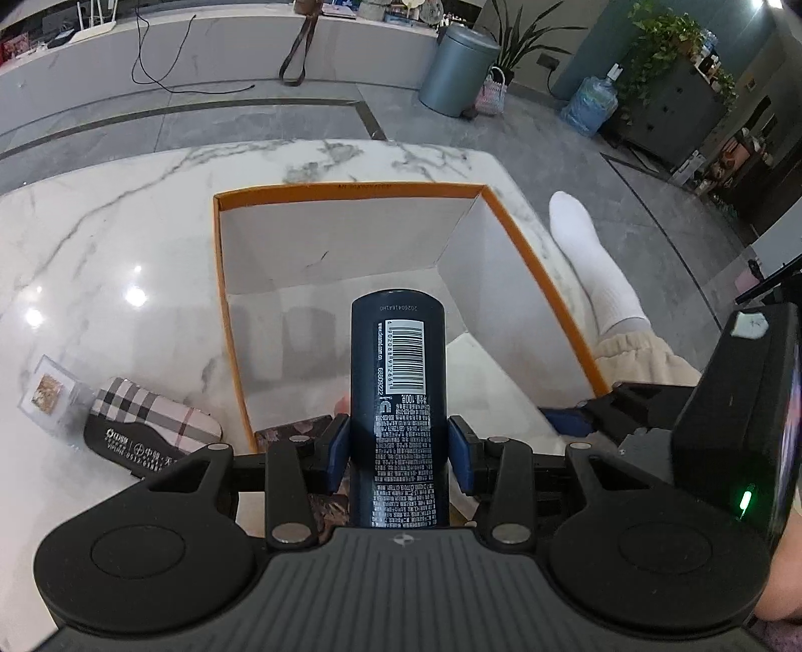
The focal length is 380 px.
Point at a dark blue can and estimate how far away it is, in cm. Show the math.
Pixel: (399, 401)
Edge pixels: (350, 409), (446, 408)
Size in the image = sqrt((446 - 350)^2 + (409 - 408)^2) = 96 px
Real size ≈ 3.6 cm
Depth = focal length * real size / size in the image = 380 * 3.6 / 96 = 14.2 cm
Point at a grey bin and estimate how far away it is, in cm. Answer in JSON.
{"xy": [459, 70], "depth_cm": 126.5}
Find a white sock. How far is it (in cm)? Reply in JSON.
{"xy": [597, 266], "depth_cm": 44.3}
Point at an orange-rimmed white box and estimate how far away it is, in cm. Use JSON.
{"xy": [351, 189], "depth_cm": 24.4}
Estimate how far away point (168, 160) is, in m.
0.349
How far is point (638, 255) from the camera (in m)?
1.444
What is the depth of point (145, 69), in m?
0.901
